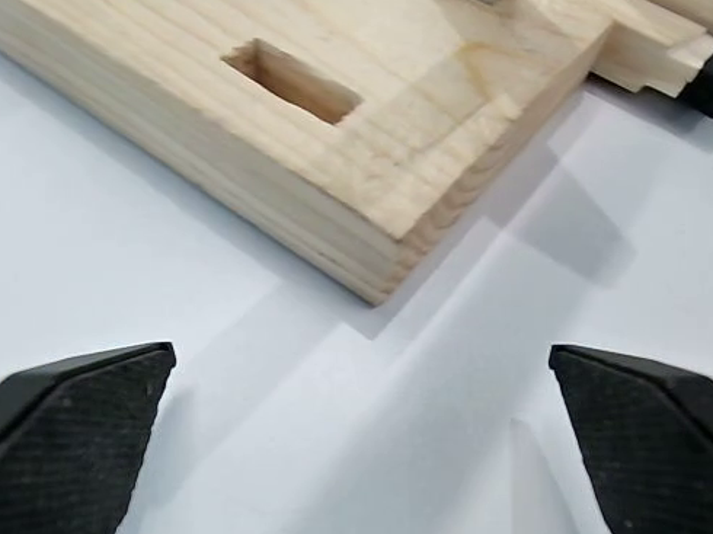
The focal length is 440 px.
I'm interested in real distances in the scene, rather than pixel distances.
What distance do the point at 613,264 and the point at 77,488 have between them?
0.485ft

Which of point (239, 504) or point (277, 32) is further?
point (277, 32)

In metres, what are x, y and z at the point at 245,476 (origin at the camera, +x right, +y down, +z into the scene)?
(-0.024, 0.045, 0.089)

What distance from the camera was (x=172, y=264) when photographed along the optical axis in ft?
0.39

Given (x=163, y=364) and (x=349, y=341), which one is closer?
(x=163, y=364)

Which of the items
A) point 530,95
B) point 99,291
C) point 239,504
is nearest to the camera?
point 239,504

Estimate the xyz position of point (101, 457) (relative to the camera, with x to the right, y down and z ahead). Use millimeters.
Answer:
(-42, 31, 69)

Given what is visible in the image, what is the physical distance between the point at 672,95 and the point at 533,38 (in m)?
0.07

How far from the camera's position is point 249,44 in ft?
0.44

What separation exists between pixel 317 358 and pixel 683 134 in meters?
0.17

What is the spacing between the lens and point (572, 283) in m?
0.13

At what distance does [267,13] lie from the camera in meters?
0.14

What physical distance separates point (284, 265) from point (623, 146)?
0.14 meters

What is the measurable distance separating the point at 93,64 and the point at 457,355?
129 mm

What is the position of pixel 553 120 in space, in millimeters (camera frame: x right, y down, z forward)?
(77, -56, 182)

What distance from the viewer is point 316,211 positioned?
11.0cm

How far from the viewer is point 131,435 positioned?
78 mm

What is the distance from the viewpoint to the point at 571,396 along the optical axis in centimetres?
8.4

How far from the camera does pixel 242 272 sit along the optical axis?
0.399 ft

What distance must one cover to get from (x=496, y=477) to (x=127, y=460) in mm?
77

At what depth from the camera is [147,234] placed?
0.409 ft

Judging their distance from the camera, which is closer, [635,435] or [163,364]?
[635,435]

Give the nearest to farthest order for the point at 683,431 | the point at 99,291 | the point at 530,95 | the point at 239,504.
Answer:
the point at 683,431 → the point at 239,504 → the point at 99,291 → the point at 530,95
